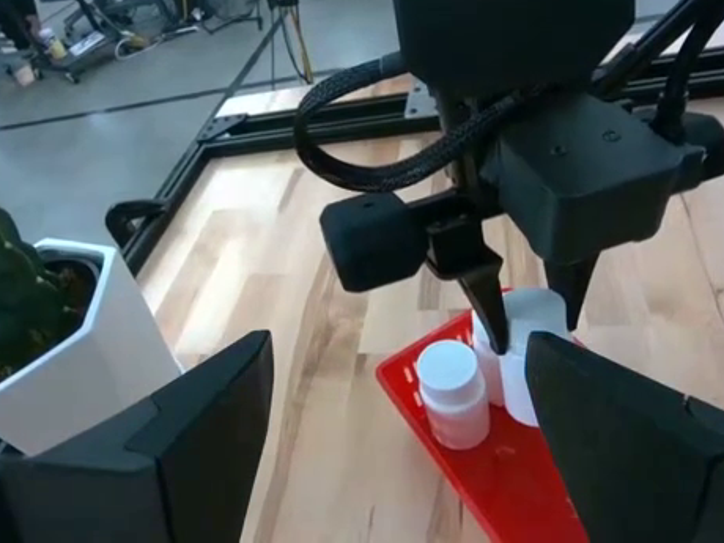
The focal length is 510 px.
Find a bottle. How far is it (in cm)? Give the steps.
Location: (454, 394)
Opposite edges: (421, 401), (485, 388)
Size in the image = sqrt((485 - 421)**2 + (401 - 388)**2) = 65 px
Real size ~ 3.9 cm
Depth = focal length * real size / size in the image = 510 * 3.9 / 65 = 30.6 cm
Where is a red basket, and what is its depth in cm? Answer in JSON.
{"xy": [502, 474], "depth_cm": 32.6}
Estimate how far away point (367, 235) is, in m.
0.227
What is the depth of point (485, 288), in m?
0.260
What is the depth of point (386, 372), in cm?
33.7
